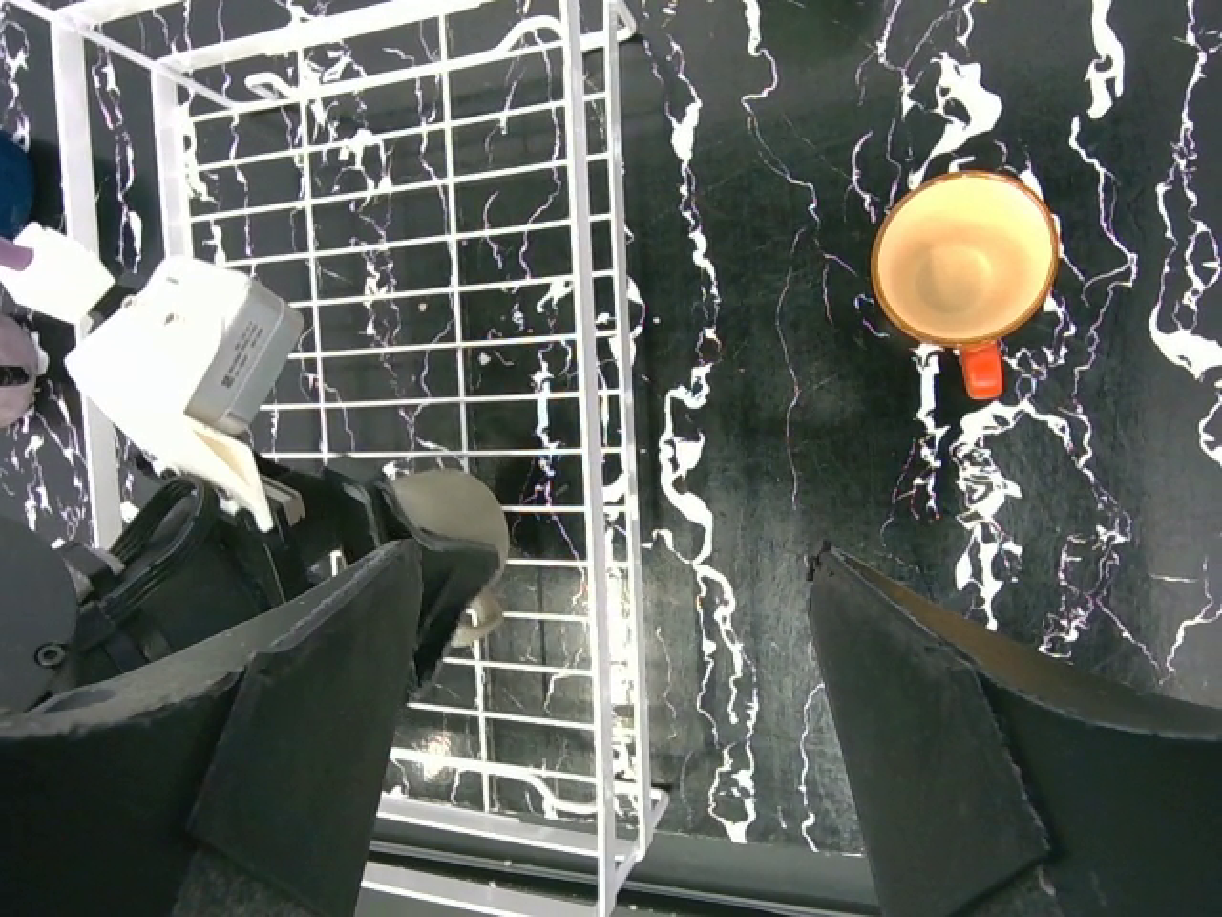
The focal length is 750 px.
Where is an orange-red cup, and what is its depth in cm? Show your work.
Pixel: (965, 258)
Edges: (926, 341), (1004, 175)
Size in the image = sqrt((1004 - 926)**2 + (341 - 175)**2) = 183 px
True size ~ 6.5 cm
Distance from the camera = focal length * true size / size in the image = 750 * 6.5 / 183 = 26.6 cm
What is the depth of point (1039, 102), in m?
0.314
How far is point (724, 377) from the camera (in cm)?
36.6
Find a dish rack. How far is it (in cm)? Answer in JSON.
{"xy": [405, 163], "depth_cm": 41.5}
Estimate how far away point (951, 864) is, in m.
0.085
